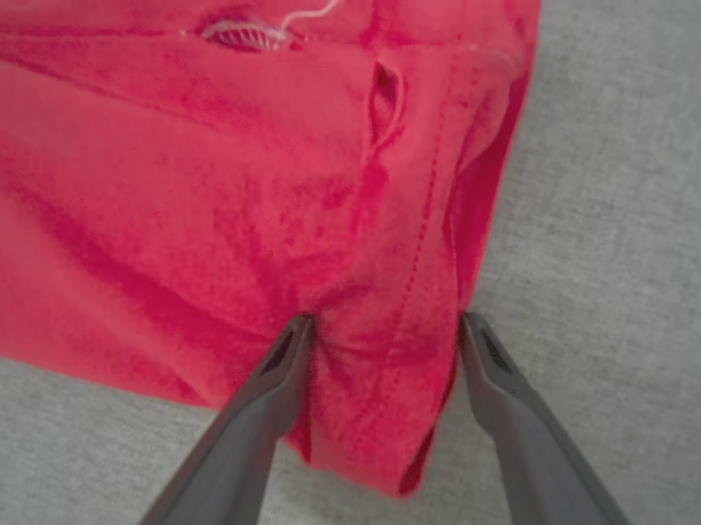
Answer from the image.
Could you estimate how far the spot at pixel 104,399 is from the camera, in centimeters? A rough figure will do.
11 cm
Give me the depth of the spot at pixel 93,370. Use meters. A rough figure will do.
0.11 m
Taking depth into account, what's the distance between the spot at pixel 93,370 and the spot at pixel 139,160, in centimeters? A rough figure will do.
6 cm
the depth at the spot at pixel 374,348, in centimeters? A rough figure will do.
9 cm
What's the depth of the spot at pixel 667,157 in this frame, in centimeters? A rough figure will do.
9 cm
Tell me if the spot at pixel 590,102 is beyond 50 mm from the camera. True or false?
true
